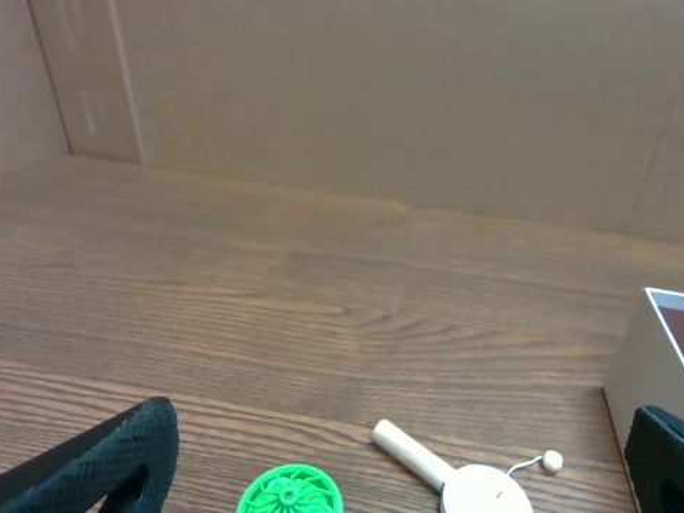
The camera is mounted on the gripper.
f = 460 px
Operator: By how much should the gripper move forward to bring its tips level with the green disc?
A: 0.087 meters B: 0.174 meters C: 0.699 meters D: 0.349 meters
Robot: A: 0.087 meters
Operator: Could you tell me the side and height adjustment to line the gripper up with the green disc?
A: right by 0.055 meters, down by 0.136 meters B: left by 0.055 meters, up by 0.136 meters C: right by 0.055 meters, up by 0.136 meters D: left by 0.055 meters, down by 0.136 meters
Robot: D: left by 0.055 meters, down by 0.136 meters
